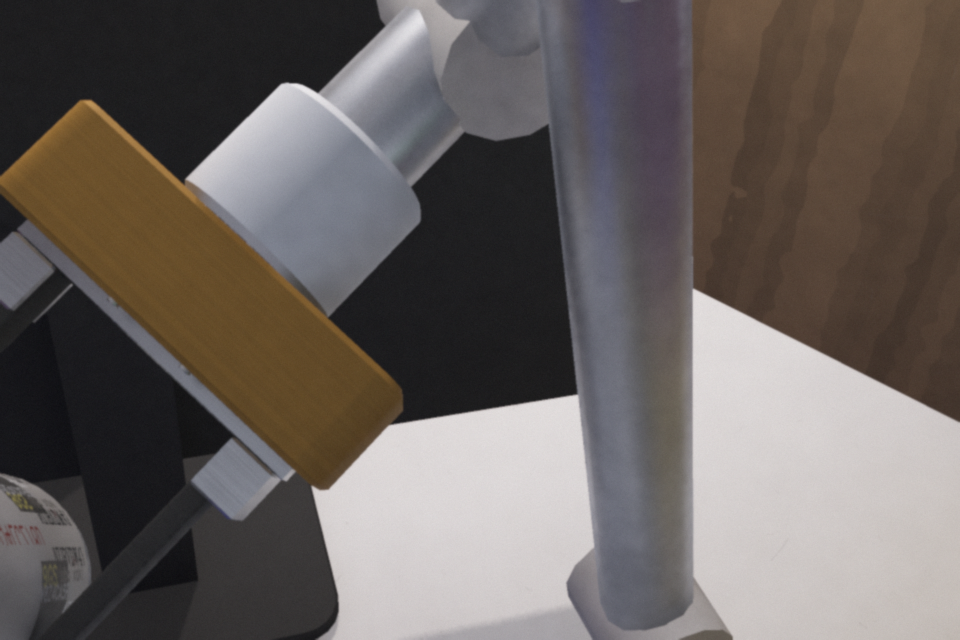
**Which one's further back, the spot at column 819, row 57 or the spot at column 404, row 159? Reply in plain English.**
Probably the spot at column 819, row 57.

**Say the depth of the spot at column 471, row 461. Reply in plain English.**
Roughly 0.900 metres.

**0.5 metres — is the spot at column 226, row 534 closer than that to the camera? Return a boolean.**
false

**Verify: the spot at column 631, row 133 has smaller depth from the camera than the spot at column 124, row 347. Return a boolean.**
true

